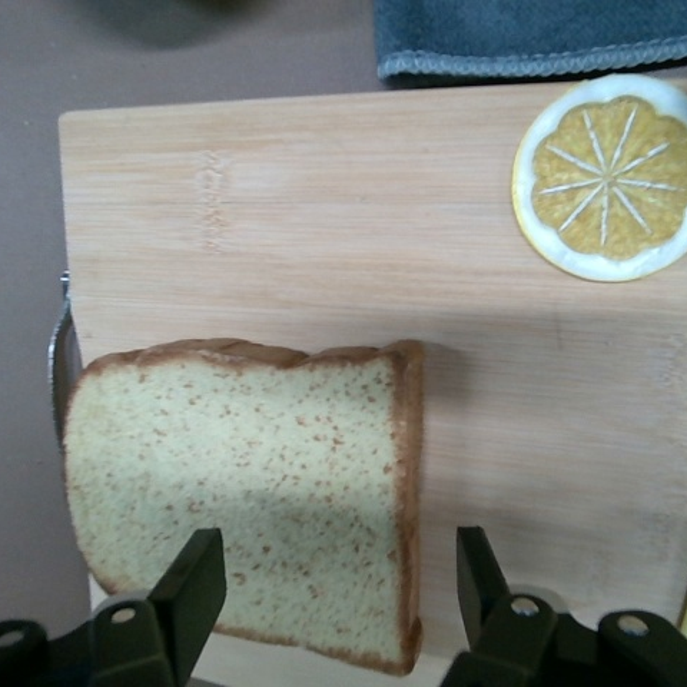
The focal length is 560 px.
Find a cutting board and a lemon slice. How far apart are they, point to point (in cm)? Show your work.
Cutting board: pixel (337, 221), depth: about 19.1 cm
Lemon slice: pixel (620, 168), depth: about 16.0 cm
Gap in the image plane: about 8.5 cm
Depth gap = 19.1 - 16.0 = 3.1 cm
Total distance = sqrt(gap in the image plane^2 + depth gap^2) = sqrt(8.5^2 + 3.1^2) = 9.0 cm
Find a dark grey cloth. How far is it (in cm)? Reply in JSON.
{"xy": [474, 39], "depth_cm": 17.6}
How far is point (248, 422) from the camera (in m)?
0.194
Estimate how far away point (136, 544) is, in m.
0.217
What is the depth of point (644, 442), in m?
0.173
